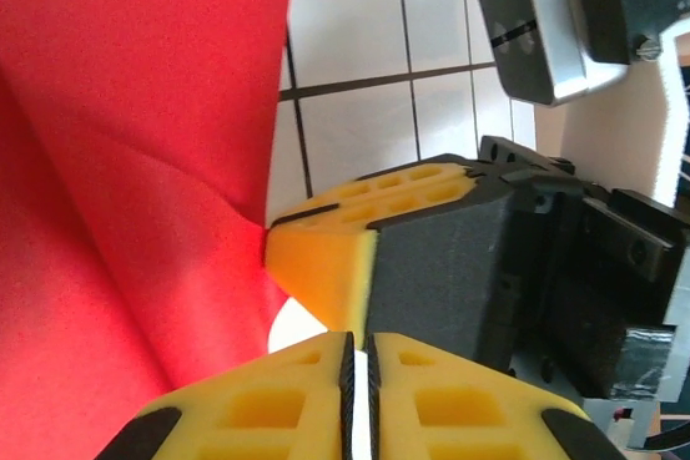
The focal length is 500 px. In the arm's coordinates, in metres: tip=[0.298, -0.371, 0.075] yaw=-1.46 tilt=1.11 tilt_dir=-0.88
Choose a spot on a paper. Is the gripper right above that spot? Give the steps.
Paper: pixel (107, 147)
Spot straight below the gripper: (146, 314)
Gap right in the picture ≈ -0.011 m
Gap up in the picture ≈ 0.043 m
Picture right, in the arm's axes = (cos(yaw), sin(yaw)) = (cos(-1.46), sin(-1.46)) = (0.111, -0.994)
Picture up, in the arm's axes = (-sin(yaw), cos(yaw)) = (0.994, 0.111)
Move = gap right * picture right + gap up * picture up = -0.011 * (0.111, -0.994) + 0.043 * (0.994, 0.111) = (0.042, 0.016) m
Goal = tip + move = (0.298, -0.371) + (0.042, 0.016) = (0.340, -0.355) m
Length of the move = sqrt(0.042^2 + 0.016^2) = 0.045 m
Lined up (within 0.02 m)? 0.045 >= 0.02, so no
